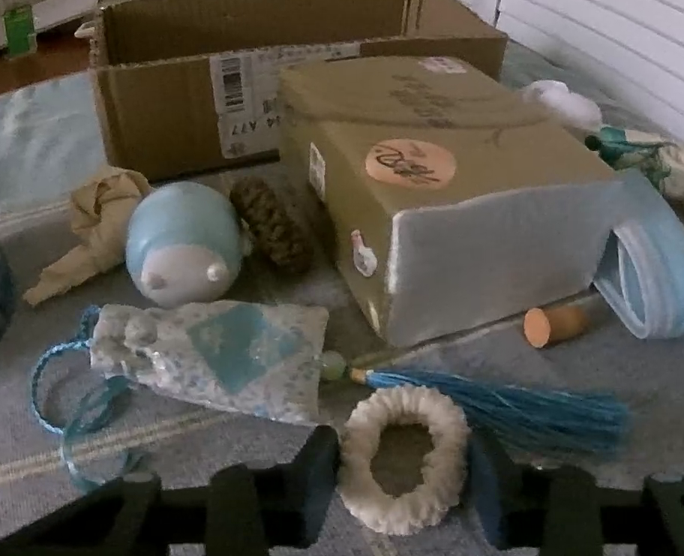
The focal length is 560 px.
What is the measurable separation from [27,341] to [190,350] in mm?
87

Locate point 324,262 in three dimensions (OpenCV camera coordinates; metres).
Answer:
(-0.007, -0.006, 0.229)

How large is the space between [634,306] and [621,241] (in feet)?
0.084

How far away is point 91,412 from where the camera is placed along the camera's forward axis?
0.571 feet

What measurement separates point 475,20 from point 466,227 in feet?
0.662

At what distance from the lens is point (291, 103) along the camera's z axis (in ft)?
0.784

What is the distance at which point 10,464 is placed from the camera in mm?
159

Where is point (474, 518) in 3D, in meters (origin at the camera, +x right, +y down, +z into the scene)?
(0.037, 0.069, 0.148)

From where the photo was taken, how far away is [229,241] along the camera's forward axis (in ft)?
0.649

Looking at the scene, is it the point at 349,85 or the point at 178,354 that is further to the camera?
the point at 349,85

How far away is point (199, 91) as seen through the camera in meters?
0.254

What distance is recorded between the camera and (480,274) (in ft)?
0.607

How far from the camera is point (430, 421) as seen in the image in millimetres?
157

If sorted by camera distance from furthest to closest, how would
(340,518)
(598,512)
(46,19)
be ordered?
1. (46,19)
2. (340,518)
3. (598,512)

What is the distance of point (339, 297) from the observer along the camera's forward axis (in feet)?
0.704

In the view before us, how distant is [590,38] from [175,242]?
0.406m

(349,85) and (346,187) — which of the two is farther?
(349,85)

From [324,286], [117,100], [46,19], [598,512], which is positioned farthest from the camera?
[46,19]

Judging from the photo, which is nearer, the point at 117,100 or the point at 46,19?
the point at 117,100

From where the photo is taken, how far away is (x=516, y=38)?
518mm

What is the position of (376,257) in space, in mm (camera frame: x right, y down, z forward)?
(11, -6, 178)

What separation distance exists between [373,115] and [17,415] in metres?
0.172

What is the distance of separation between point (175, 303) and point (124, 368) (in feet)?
0.125
